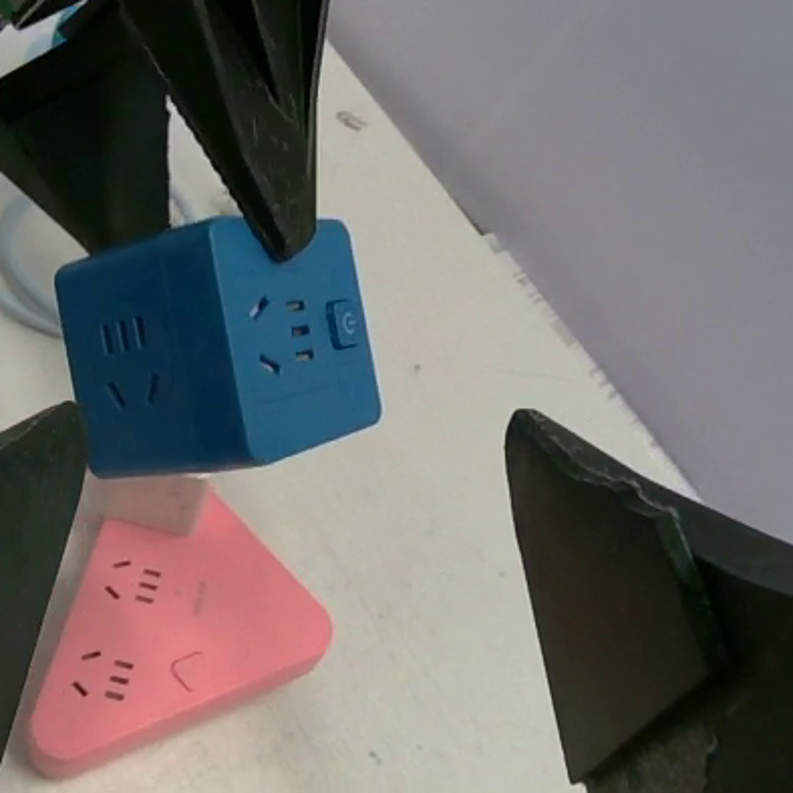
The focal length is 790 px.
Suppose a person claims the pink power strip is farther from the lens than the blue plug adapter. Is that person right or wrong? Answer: right
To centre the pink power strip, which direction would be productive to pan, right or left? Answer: left
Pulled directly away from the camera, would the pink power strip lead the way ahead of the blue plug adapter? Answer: yes
